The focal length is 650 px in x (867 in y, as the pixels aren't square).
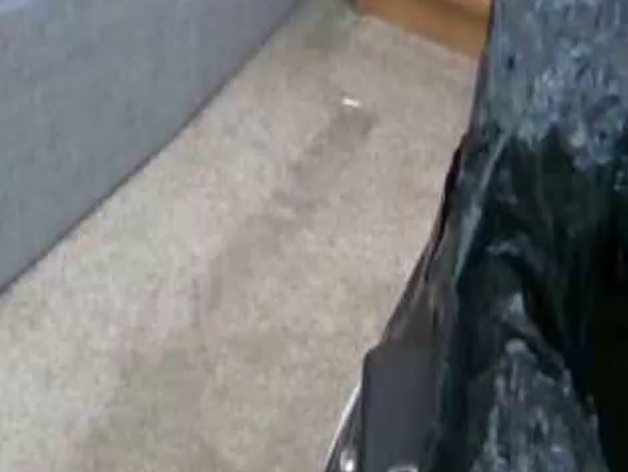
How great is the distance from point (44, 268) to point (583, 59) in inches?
22.20

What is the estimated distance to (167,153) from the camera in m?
0.72

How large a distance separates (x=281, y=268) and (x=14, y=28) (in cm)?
25.6

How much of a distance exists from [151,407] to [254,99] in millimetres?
364

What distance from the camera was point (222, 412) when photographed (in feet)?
1.72

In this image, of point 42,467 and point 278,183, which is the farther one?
point 278,183

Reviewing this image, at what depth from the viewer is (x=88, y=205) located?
64.1cm

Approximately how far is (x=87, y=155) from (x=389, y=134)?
13.38 inches

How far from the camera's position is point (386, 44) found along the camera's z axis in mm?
928

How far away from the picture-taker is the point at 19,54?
539 mm

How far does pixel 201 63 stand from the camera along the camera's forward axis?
0.74 meters

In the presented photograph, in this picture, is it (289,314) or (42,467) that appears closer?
(42,467)

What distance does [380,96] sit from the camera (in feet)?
2.77

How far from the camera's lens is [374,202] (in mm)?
711

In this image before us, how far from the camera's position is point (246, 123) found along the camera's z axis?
0.78 meters

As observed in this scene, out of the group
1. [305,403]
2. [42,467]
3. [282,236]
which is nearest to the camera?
[42,467]

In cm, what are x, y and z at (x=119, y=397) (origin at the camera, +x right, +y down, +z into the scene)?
(-15.0, 9.6, 52.6)

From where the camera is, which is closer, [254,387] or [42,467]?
[42,467]

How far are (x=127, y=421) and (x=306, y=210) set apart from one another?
25.9cm

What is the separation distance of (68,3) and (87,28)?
0.03 metres

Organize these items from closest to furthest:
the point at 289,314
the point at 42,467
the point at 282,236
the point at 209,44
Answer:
the point at 42,467
the point at 289,314
the point at 282,236
the point at 209,44

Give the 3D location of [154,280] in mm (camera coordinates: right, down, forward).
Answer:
(-141, 31, 608)

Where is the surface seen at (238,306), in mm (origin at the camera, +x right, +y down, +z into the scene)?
(-66, 49, 599)
